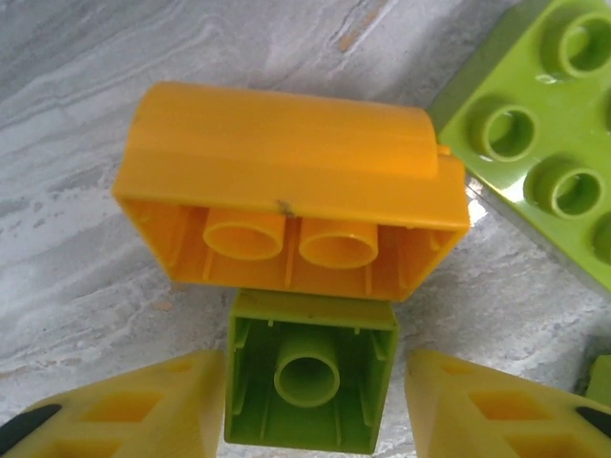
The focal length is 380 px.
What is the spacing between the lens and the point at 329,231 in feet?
0.190

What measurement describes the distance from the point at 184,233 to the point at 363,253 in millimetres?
33

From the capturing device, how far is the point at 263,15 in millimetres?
74

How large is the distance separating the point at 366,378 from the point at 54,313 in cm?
8.0

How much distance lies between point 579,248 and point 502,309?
0.030 meters

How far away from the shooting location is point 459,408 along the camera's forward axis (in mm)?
62

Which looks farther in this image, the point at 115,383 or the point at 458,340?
the point at 458,340

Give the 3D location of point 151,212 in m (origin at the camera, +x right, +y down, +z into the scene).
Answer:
(-0.024, -0.003, 0.056)

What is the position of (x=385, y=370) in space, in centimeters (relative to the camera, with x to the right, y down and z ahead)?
(1.4, 2.7, 7.1)

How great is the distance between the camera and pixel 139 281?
0.092 m

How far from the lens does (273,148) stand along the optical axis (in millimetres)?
53

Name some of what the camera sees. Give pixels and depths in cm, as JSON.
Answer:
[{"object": "small green lego", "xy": [309, 382], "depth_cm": 7.9}, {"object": "orange lego", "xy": [285, 191], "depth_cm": 5.0}, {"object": "green plate", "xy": [544, 162], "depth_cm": 6.4}]

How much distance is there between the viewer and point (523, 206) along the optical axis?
0.219ft

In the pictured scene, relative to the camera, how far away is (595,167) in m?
0.064

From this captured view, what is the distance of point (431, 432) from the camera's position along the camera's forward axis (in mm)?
74

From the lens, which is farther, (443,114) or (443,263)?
(443,263)

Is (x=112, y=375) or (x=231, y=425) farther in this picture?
(x=112, y=375)

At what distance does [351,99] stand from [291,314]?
1.80 inches
